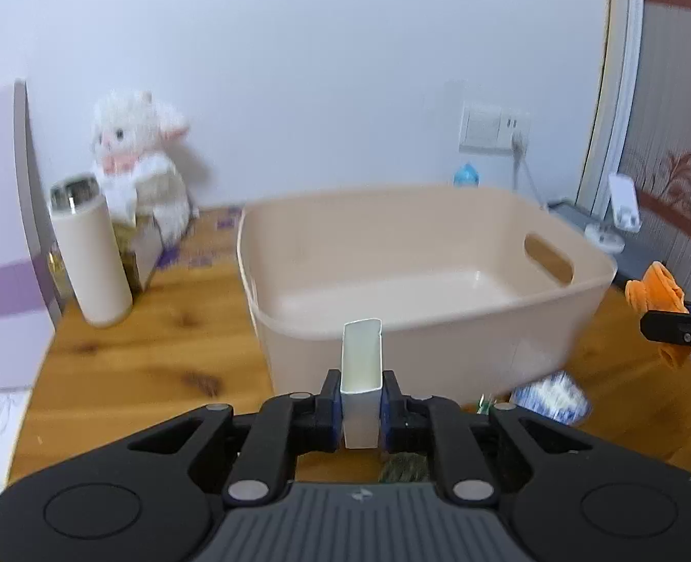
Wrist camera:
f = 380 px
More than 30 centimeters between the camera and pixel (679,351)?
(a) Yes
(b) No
(b)
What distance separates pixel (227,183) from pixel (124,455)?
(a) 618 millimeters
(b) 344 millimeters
(a)
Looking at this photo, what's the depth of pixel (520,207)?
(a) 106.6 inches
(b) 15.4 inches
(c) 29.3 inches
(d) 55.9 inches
(b)
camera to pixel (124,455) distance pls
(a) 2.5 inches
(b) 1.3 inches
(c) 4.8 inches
(a)
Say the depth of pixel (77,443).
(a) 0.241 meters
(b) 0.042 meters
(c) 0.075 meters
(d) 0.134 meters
(a)
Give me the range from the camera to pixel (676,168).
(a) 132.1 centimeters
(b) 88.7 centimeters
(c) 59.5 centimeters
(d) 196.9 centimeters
(c)
